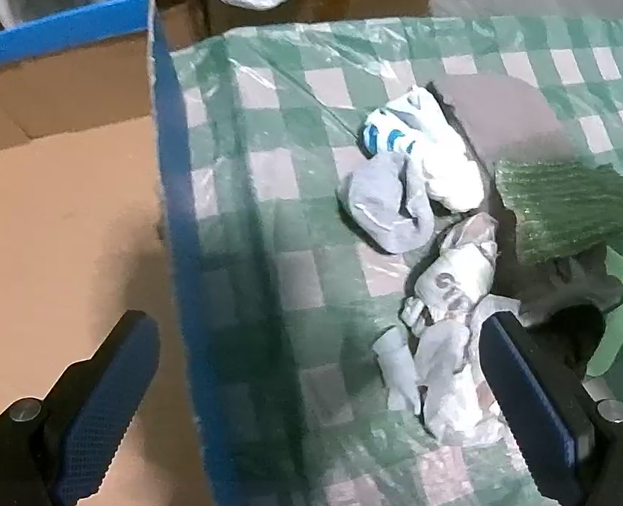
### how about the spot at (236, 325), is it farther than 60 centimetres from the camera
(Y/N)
N

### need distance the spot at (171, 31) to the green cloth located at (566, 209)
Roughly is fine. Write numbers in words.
Sixty centimetres

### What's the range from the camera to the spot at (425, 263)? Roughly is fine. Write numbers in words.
Thirty centimetres

